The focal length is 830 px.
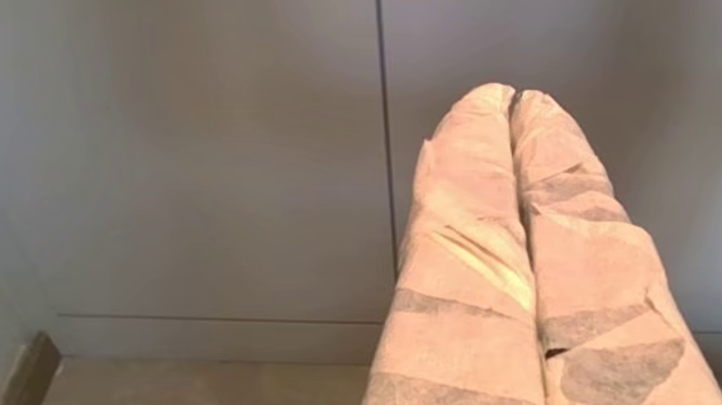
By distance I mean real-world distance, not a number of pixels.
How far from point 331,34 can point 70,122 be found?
0.292 meters

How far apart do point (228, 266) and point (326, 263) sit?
0.388 ft

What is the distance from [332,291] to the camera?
3.479 ft

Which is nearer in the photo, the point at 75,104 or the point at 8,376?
the point at 75,104

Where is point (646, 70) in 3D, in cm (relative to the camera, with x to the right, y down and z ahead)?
(26.5, -12.5, 76.4)

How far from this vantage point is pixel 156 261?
3.394 feet

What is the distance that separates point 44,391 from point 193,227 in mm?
371

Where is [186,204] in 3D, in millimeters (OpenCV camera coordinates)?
(-194, -1, 955)

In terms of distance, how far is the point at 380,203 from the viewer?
934 millimetres

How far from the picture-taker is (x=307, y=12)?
2.465 ft

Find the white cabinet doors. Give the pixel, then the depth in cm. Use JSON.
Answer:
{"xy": [131, 15], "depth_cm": 76.7}

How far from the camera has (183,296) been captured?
1.087 m

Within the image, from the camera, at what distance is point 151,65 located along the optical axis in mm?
810

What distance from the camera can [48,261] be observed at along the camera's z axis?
1.041 metres

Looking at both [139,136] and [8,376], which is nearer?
[139,136]

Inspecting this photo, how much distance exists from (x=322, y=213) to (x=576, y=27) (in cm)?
36.2

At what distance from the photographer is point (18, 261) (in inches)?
41.23
